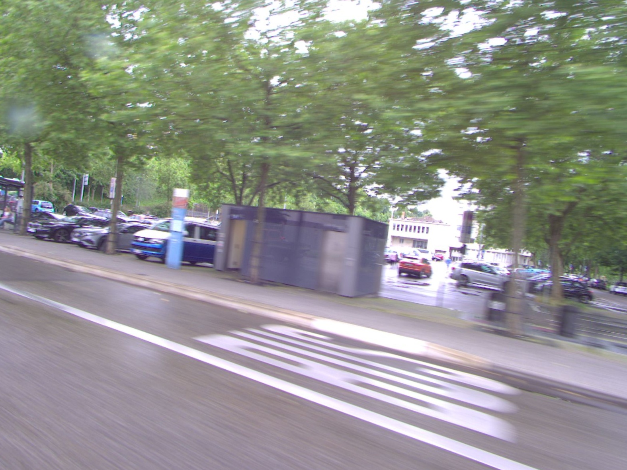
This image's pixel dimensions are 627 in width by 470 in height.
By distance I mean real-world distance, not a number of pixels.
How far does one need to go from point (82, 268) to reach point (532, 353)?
1160 centimetres

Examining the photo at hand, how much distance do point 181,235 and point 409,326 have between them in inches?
354

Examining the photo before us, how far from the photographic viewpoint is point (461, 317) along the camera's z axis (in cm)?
1264

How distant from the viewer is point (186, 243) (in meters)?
16.3

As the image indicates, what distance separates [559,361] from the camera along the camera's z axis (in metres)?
7.07

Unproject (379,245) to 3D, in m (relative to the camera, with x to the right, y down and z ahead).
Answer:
(2.47, 0.38, 14.79)

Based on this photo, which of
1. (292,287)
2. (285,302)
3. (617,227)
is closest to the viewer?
(285,302)

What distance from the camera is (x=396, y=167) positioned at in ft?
35.5

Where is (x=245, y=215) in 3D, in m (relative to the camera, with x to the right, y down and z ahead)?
(-2.65, -0.71, 15.21)

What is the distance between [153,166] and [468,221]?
43219 millimetres

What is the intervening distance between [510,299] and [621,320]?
15.2 m

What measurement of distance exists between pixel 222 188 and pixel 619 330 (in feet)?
76.0

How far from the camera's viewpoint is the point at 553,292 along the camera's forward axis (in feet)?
79.2

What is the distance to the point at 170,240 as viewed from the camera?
14.1 metres

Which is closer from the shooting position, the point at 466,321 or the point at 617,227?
the point at 466,321

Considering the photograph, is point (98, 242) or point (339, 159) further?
point (98, 242)

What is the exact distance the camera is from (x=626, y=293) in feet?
156

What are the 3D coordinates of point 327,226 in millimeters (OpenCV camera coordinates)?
(456, -286, 13496)

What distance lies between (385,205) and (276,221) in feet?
45.9

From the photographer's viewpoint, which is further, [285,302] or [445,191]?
[445,191]

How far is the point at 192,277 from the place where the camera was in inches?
474

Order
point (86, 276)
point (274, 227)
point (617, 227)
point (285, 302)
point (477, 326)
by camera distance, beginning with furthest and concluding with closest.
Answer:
1. point (617, 227)
2. point (274, 227)
3. point (86, 276)
4. point (477, 326)
5. point (285, 302)

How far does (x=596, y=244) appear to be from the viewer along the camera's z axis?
27.1 metres
